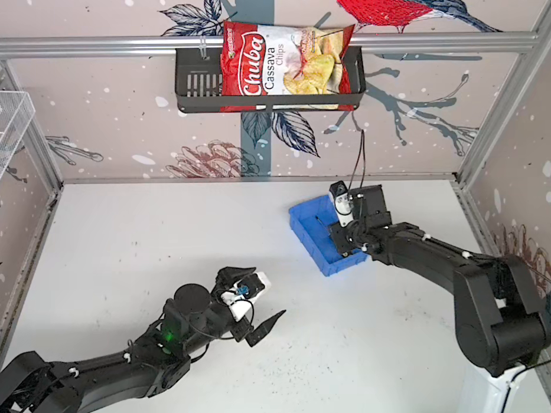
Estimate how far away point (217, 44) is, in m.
0.92
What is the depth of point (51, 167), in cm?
121.7
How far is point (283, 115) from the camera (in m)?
1.13
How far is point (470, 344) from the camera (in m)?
0.55
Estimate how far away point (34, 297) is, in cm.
100.9
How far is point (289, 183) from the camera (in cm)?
127.6
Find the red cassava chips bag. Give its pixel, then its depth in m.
(256, 59), 0.892 m
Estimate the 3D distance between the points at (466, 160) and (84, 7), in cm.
105.7
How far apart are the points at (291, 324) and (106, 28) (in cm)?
76.7
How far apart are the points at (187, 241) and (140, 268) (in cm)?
13.4
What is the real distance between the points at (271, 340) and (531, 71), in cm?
85.1
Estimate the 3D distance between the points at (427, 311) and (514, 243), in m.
0.31
